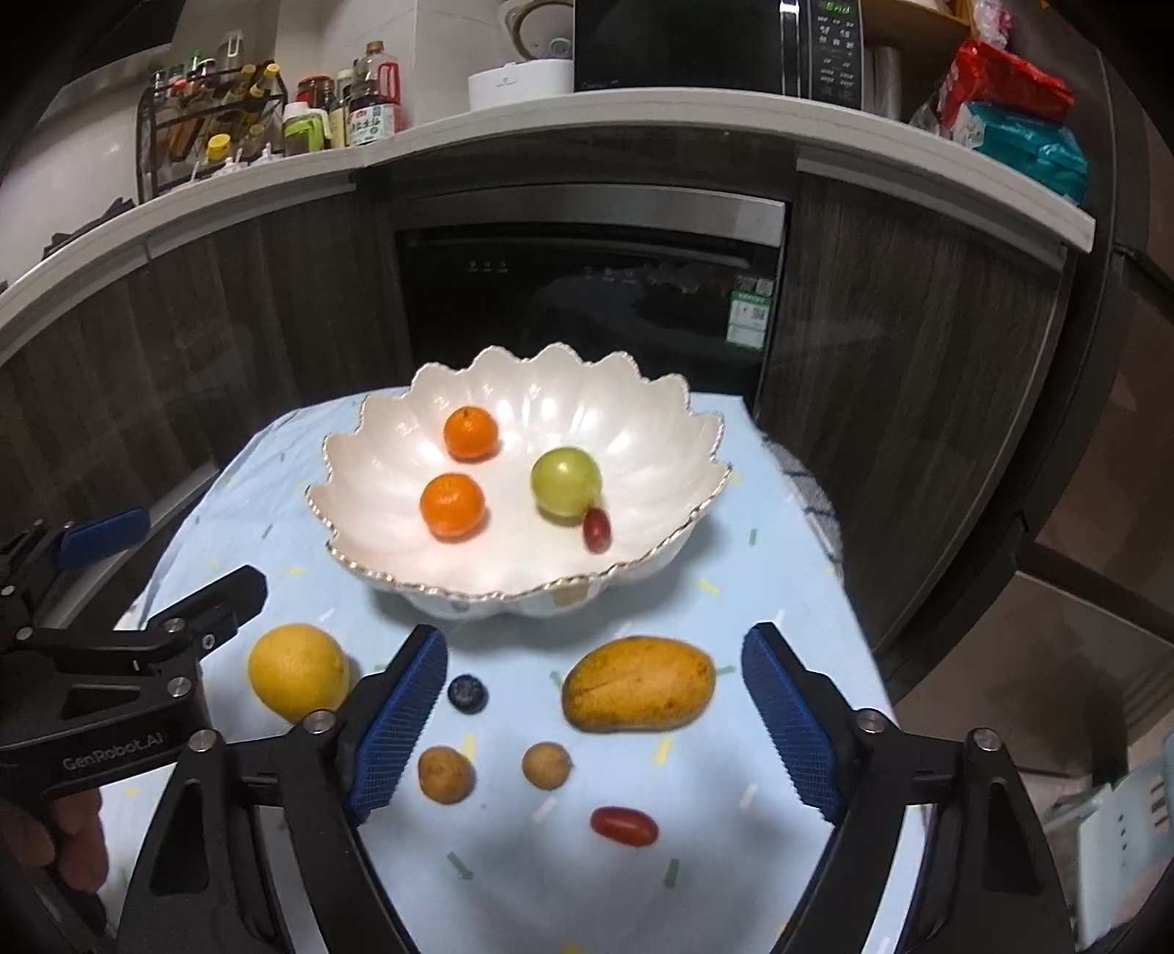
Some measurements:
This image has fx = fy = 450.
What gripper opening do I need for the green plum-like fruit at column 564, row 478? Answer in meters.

0.046 meters.

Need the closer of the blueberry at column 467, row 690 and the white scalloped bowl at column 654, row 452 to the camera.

The blueberry.

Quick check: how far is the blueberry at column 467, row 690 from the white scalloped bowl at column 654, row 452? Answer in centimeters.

22.5 centimeters.

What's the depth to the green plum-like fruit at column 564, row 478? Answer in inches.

11.7 inches.

